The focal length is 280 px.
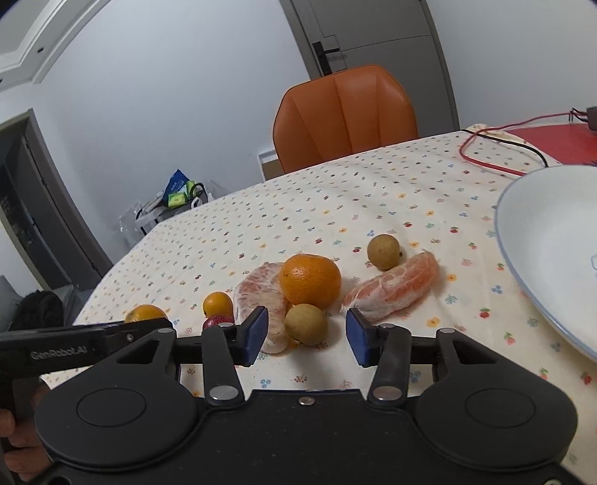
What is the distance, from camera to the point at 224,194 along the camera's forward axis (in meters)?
1.823

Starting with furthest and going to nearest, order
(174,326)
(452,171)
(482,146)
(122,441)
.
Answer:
(482,146)
(452,171)
(174,326)
(122,441)

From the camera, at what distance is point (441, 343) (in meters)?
0.079

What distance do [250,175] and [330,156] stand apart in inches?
44.74

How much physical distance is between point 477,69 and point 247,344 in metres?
1.598

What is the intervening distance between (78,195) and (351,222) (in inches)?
120.48

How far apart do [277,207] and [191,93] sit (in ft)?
5.826

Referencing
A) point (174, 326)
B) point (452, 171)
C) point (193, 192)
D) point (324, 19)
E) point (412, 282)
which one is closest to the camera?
point (412, 282)

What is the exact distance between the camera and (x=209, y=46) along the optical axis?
4.679ft

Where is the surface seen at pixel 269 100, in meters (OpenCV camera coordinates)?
(-0.246, -0.957, 1.647)

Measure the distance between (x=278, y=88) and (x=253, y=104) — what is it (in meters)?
0.202

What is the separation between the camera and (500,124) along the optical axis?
1.029m

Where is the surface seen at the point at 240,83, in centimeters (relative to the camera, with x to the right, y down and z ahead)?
(-44.0, -107.8, 158.1)

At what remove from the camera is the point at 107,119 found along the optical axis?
169.8cm

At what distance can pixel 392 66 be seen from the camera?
4.698 feet

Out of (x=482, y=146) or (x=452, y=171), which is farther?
(x=482, y=146)

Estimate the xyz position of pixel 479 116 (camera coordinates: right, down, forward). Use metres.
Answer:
(0.971, -0.734, 1.226)

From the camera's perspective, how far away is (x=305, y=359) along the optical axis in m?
0.165

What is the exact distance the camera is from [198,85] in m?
1.586

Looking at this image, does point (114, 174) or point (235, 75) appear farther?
point (114, 174)

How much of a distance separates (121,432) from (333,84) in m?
1.034

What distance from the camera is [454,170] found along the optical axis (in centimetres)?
29.8

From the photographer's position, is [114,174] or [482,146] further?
[114,174]
